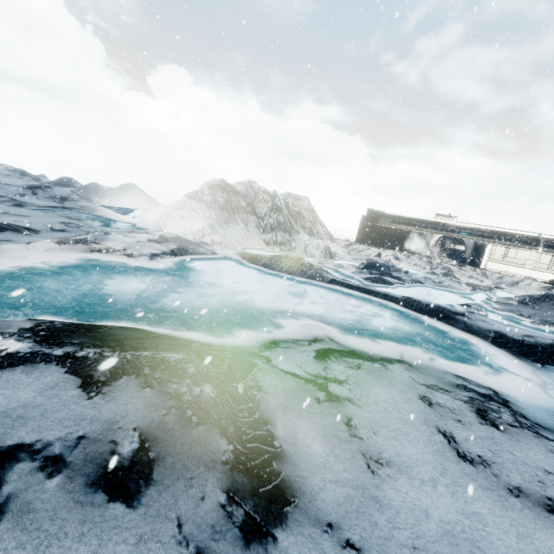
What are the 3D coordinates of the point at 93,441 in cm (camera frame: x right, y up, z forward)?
(-186, -167, 282)

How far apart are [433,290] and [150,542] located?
20.7 m

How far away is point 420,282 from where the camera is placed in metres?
19.6

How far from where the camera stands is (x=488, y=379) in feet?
23.7

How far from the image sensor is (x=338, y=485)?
3375mm

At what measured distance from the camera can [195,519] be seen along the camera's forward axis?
247cm

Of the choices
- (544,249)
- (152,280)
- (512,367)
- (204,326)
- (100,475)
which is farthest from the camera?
(544,249)

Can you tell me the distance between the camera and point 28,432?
2719 millimetres

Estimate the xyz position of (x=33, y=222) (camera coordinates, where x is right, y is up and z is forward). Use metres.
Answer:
(-13.66, 3.03, 15.52)

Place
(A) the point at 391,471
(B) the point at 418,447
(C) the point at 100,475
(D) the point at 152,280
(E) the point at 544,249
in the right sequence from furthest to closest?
(E) the point at 544,249
(D) the point at 152,280
(B) the point at 418,447
(A) the point at 391,471
(C) the point at 100,475

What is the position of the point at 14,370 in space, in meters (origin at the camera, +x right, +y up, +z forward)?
(-3.19, -1.14, 3.37)

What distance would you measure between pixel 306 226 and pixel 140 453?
2728 centimetres

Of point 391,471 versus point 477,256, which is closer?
point 391,471

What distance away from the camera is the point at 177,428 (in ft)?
10.5

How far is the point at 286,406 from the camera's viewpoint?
4.62 m

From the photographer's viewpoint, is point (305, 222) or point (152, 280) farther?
point (305, 222)

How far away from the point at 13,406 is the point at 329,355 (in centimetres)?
517

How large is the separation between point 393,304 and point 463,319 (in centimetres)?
274

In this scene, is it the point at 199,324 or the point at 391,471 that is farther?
the point at 199,324

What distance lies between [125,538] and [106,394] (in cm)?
154

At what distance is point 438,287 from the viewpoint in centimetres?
1955

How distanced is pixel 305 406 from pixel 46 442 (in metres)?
3.42

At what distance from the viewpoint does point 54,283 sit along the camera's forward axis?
29.5 ft
